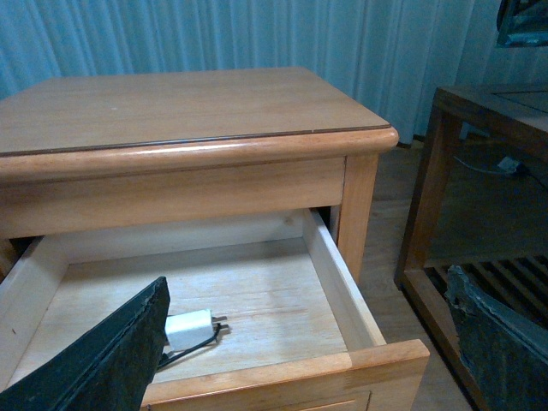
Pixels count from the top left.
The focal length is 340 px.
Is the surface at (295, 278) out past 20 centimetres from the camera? yes
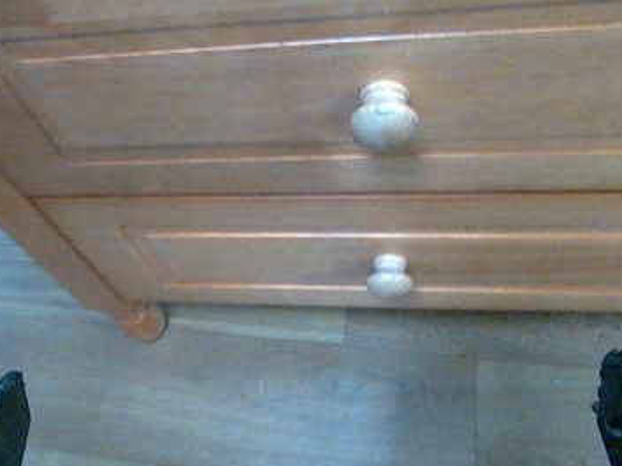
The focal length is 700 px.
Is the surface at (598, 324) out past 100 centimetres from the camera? no
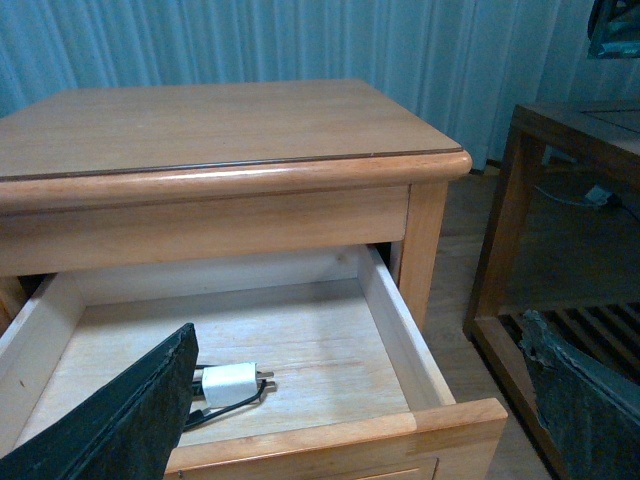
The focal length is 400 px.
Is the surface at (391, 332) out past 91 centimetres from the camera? no
